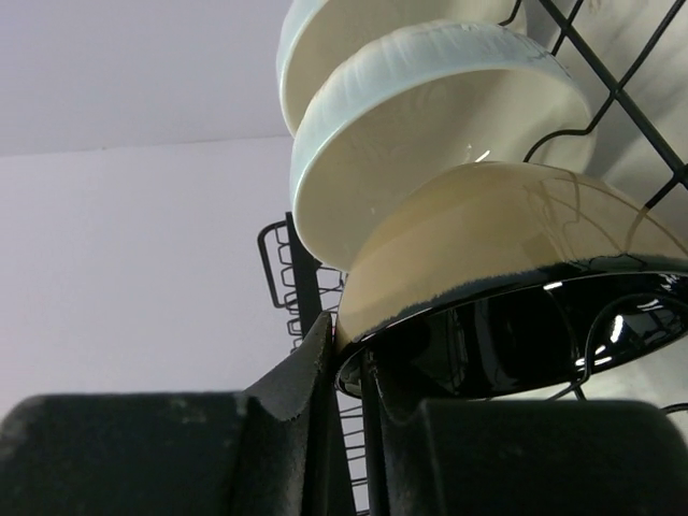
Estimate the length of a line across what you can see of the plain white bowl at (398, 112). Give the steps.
Real size ≈ 9.1 cm
Edges: (291, 197), (541, 47)
Apparent size = sqrt((541 - 291)^2 + (197 - 47)^2) = 292 px
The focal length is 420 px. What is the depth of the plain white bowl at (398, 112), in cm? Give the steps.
Depth = focal length * real size / apparent size = 420 * 9.1 / 292 = 13.1 cm
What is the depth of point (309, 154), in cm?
13.5
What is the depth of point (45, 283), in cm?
59.4
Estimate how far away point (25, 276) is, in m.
0.591
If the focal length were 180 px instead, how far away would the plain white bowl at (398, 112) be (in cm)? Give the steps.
Depth = focal length * real size / apparent size = 180 * 9.1 / 292 = 5.6 cm
